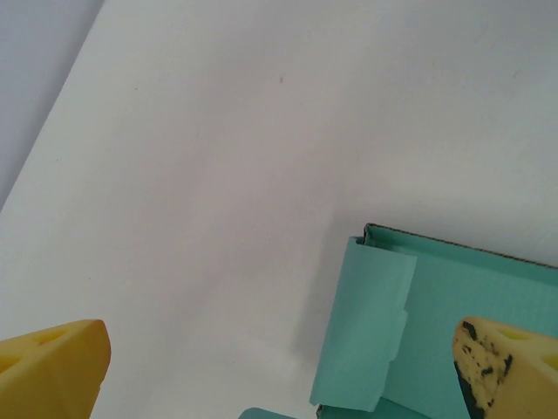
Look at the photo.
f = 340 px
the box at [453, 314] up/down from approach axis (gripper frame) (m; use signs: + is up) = -0.08
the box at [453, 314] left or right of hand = right
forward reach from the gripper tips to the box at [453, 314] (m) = 0.09
